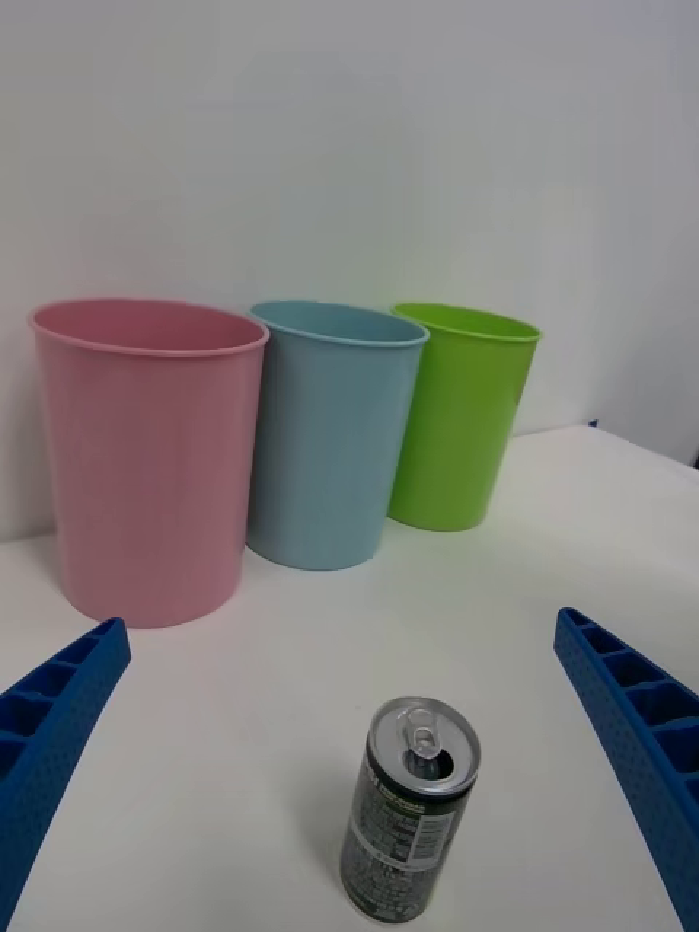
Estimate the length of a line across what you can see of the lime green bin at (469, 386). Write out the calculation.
Physical size: about 26.5 cm
Edge pixels: (462, 530), (467, 308)
Size in pixels = sqrt((467 - 462)^2 + (530 - 308)^2) = 222 px
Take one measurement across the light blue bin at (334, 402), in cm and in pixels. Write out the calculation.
Physical size: about 26.5 cm
Edge pixels: (334, 569), (340, 305)
Size in pixels = sqrt((340 - 334)^2 + (569 - 305)^2) = 264 px
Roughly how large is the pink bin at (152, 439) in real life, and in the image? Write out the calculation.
Physical size: about 26.3 cm
Edge pixels: (132, 625), (151, 302)
Size in pixels = sqrt((151 - 132)^2 + (625 - 302)^2) = 324 px
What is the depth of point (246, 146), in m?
0.491
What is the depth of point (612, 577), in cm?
59.9
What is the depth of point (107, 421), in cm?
36.4
